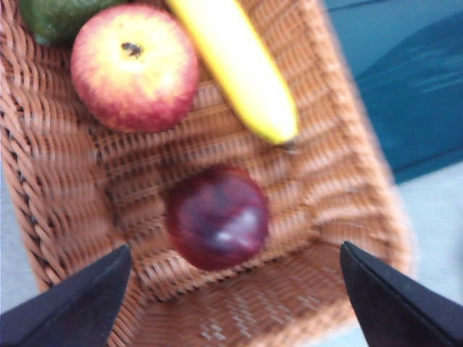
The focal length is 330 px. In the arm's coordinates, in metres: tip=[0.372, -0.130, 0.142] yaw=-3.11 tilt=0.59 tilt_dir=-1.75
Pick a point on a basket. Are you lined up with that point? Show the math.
Basket: at (341, 173)
Spot straight below the gripper: (226, 250)
Gap right in the picture ~ 0.077 m
Gap up in the picture ~ 0.048 m
Picture right, in the arm's axes = (cos(yaw), sin(yaw)) = (cos(-3.11), sin(-3.11)) = (-1.000, -0.032)
Picture up, in the arm's axes = (-sin(yaw), cos(yaw)) = (0.032, -1.000)
Move = gap right * picture right + gap up * picture up = 0.077 * (-1.000, -0.032) + 0.048 * (0.032, -1.000) = (-0.075, -0.050) m
Goal = tip + move = (0.372, -0.130) + (-0.075, -0.050) = (0.297, -0.180) m
Distance to move = sqrt((-0.075)**2 + (-0.050)**2) = 0.090 m
Lined up (within 0.02 m)? 0.090 >= 0.02, so no
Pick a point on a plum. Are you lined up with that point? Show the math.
Plum: at (216, 217)
Spot straight below the gripper: (226, 250)
Gap right in the picture ~ -0.005 m
Gap up in the picture ~ 0.017 m
Picture right, in the arm's axes = (cos(yaw), sin(yaw)) = (cos(-3.11), sin(-3.11)) = (-1.000, -0.032)
Picture up, in the arm's axes = (-sin(yaw), cos(yaw)) = (0.032, -1.000)
Move = gap right * picture right + gap up * picture up = -0.005 * (-1.000, -0.032) + 0.017 * (0.032, -1.000) = (0.006, -0.017) m
Goal = tip + move = (0.372, -0.130) + (0.006, -0.017) = (0.378, -0.147) m
Distance to move = sqrt(0.006**2 + (-0.017)**2) = 0.018 m
Lined up (within 0.02 m)? 0.018 < 0.02, so yes
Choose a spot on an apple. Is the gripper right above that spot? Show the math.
Apple: at (134, 68)
Spot straight below the gripper: (226, 250)
Gap right in the picture ~ -0.049 m
Gap up in the picture ~ 0.093 m
Picture right, in the arm's axes = (cos(yaw), sin(yaw)) = (cos(-3.11), sin(-3.11)) = (-1.000, -0.032)
Picture up, in the arm's axes = (-sin(yaw), cos(yaw)) = (0.032, -1.000)
Move = gap right * picture right + gap up * picture up = -0.049 * (-1.000, -0.032) + 0.093 * (0.032, -1.000) = (0.052, -0.091) m
Goal = tip + move = (0.372, -0.130) + (0.052, -0.091) = (0.424, -0.221) m
Distance to move = sqrt(0.052**2 + (-0.091)**2) = 0.105 m
Lined up (within 0.02 m)? 0.105 >= 0.02, so no
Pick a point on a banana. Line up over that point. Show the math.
Banana: at (236, 65)
Spot straight below the gripper: (226, 250)
Gap right in the picture ~ 0.008 m
Gap up in the picture ~ 0.115 m
Picture right, in the arm's axes = (cos(yaw), sin(yaw)) = (cos(-3.11), sin(-3.11)) = (-1.000, -0.032)
Picture up, in the arm's axes = (-sin(yaw), cos(yaw)) = (0.032, -1.000)
Move = gap right * picture right + gap up * picture up = 0.008 * (-1.000, -0.032) + 0.115 * (0.032, -1.000) = (-0.004, -0.115) m
Goal = tip + move = (0.372, -0.130) + (-0.004, -0.115) = (0.368, -0.245) m
Distance to move = sqrt((-0.004)**2 + (-0.115)**2) = 0.115 m
Lined up to begin with (within 0.02 m)? 0.115 >= 0.02, so no
